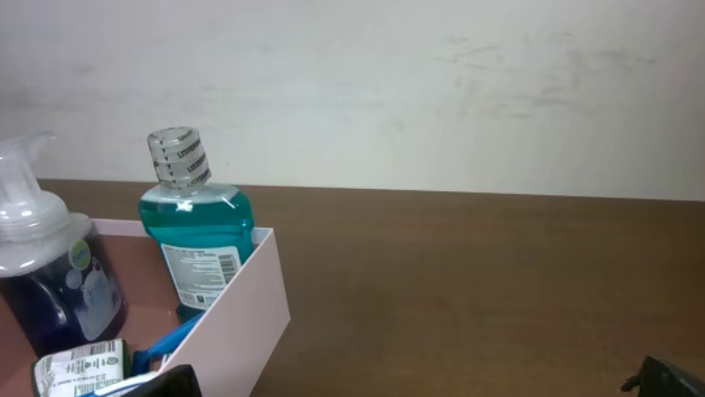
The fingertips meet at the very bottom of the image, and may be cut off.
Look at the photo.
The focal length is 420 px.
Question: To center the cap at pixel (177, 151) on the gripper's axis, what sideways and vertical motion is required? (in inches)
Answer: Left by 5.7 in, then up by 0.3 in

Question: left or right of the jaws: the teal bottle
Answer: Left

